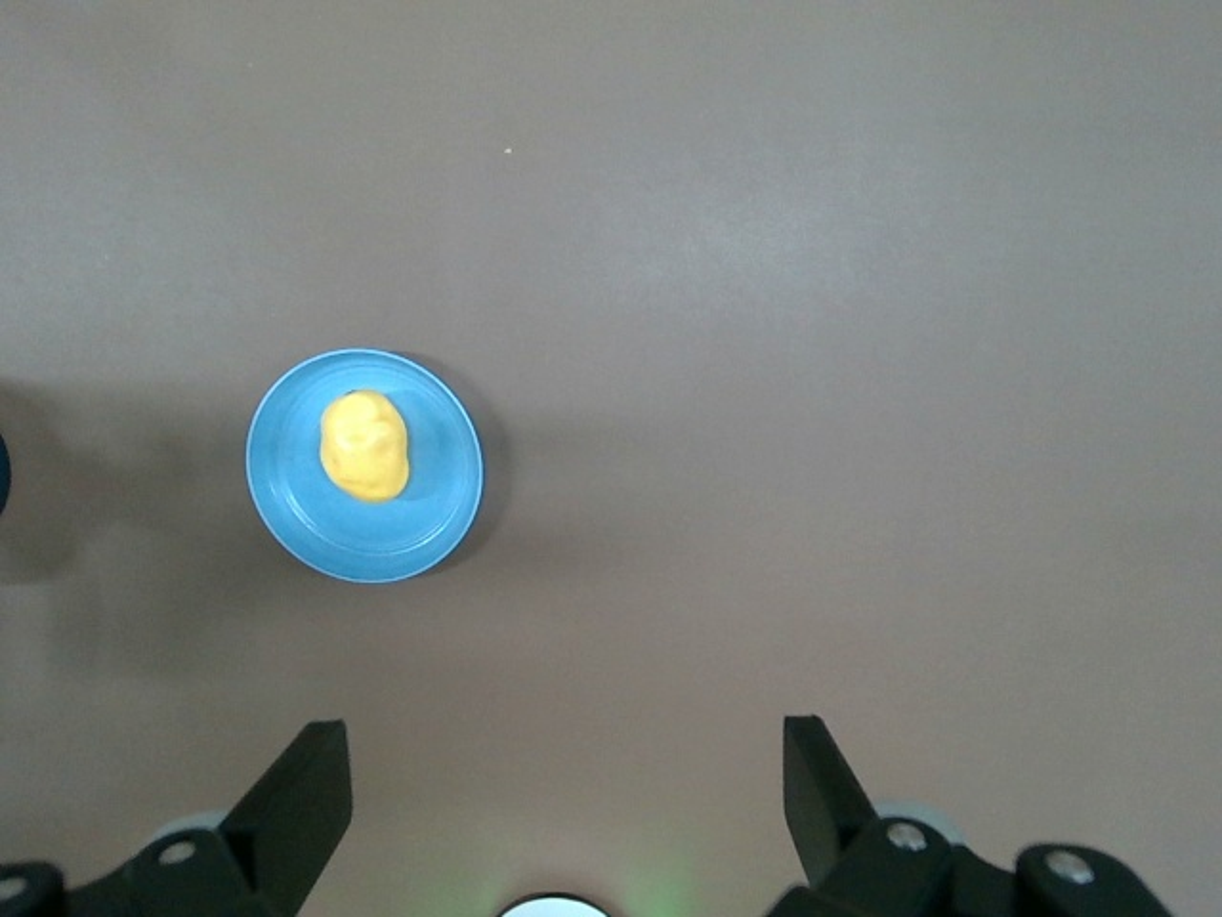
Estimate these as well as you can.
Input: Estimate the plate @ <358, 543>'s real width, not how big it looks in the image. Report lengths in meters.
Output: 0.195 meters
